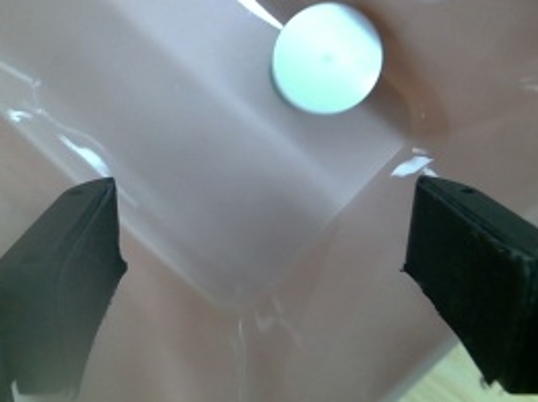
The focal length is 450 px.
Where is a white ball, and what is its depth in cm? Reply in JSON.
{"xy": [328, 44], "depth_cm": 16.5}
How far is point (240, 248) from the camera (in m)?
0.234
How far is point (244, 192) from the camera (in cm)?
23.0
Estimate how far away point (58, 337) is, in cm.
6.9
